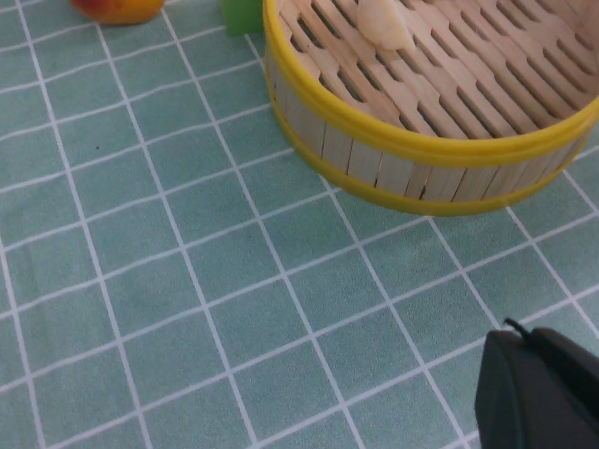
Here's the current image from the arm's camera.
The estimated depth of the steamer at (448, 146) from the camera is 11.5 in.
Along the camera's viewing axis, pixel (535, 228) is 13.6 in out.
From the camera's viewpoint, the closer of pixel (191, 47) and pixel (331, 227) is pixel (331, 227).
